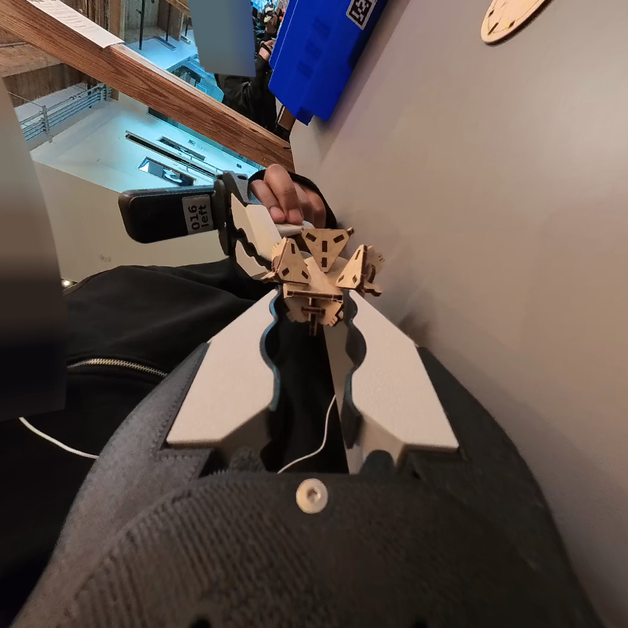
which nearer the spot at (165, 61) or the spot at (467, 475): the spot at (467, 475)
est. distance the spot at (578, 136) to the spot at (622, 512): 0.145 metres
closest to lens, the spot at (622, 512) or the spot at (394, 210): the spot at (622, 512)
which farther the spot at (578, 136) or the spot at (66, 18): the spot at (66, 18)
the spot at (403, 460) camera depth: 0.064 metres
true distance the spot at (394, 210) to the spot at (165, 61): 6.995 metres
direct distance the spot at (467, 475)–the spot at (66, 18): 2.262 metres
